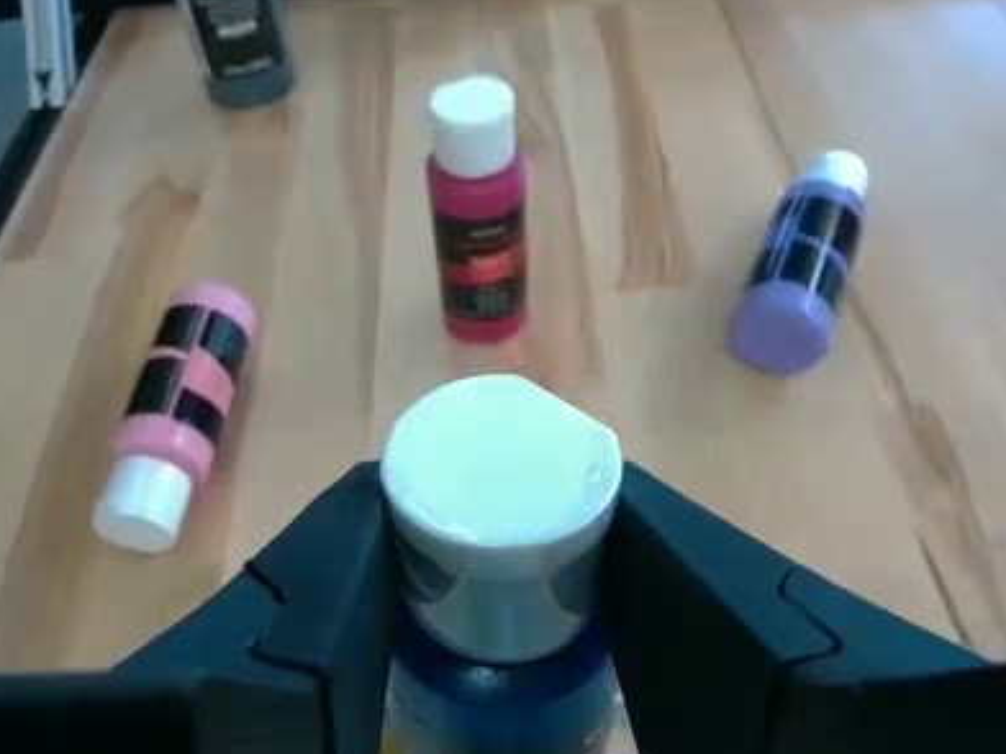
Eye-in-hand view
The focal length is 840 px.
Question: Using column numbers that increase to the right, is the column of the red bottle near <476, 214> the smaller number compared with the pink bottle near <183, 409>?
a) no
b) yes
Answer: a

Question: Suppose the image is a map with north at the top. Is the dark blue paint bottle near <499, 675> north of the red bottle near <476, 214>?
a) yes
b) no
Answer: b

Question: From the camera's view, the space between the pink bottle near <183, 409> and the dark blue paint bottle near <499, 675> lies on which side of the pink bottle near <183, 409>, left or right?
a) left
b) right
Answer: b

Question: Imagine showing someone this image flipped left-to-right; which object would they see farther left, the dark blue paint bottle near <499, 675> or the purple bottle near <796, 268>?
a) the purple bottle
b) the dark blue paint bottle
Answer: a

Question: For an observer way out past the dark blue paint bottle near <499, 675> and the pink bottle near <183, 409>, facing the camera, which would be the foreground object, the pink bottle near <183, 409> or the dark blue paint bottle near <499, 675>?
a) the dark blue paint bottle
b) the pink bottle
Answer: b

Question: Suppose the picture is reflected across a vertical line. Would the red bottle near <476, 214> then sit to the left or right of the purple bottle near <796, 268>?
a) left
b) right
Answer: b

